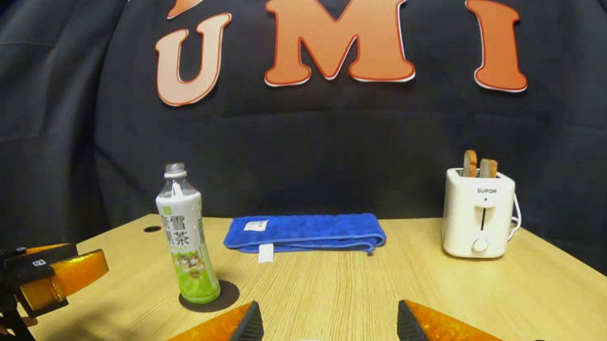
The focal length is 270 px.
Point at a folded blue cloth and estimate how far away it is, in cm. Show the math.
Pixel: (303, 232)
Opposite edges: (223, 240), (386, 236)
Size in the image = √((386 − 223)² + (240 − 236)²) = 163 px
Real size ≈ 38.4 cm
Depth = focal length × real size / size in the image = 270 × 38.4 / 163 = 63.6 cm
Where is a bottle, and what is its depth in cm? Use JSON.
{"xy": [187, 237], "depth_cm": 31.0}
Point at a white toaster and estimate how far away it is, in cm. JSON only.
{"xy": [478, 217], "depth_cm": 43.9}
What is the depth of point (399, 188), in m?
0.717
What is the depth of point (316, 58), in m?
0.646
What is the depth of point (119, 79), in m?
0.736
